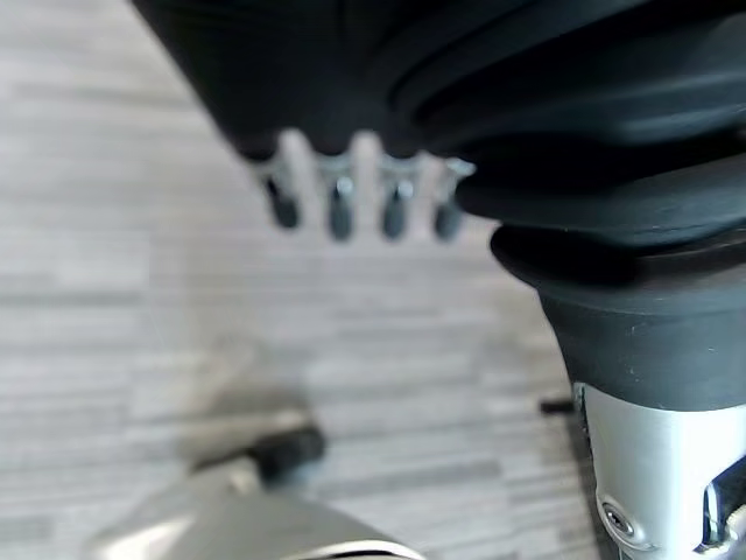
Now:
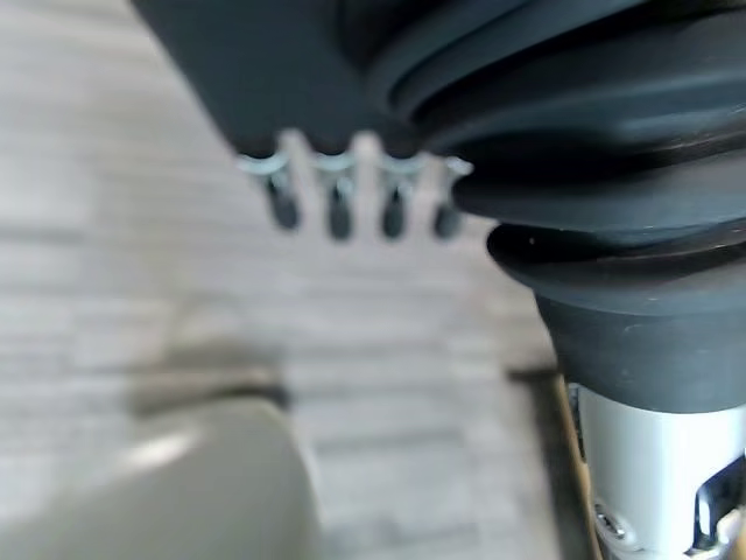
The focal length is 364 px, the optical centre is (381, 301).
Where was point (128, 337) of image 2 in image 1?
[174, 388]
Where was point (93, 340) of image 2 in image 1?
[143, 392]
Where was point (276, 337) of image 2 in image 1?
[310, 380]
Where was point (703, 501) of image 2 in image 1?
moved
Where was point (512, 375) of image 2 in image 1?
[544, 404]
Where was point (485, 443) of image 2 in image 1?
[522, 477]
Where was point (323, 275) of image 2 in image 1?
[351, 316]
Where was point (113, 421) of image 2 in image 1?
[163, 470]
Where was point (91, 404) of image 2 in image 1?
[142, 454]
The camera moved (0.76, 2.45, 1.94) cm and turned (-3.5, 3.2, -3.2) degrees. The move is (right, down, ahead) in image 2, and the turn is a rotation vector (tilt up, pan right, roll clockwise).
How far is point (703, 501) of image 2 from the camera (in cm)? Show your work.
In image 1: it moved, so can't triangulate
Estimated depth ≈ 10.2 cm
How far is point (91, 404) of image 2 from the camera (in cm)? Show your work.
In image 1: (142, 454)
Lens distortion: small
Without the rotation = (142, 454) rotated by (3.5, -3.2, 3.2) degrees = (110, 420)
Parallax in x = 110 - 91 = 19 px
Pixels from centre = 110 - 381 = -271 px
Depth = (focal length · move right - pixels from centre · move ahead) / parallax = (364 · 0.76 - (-271) · 1.94) / 19 = (276.64 - (-525.74)) / 19 = 802.38 / 19 = 42.2 cm
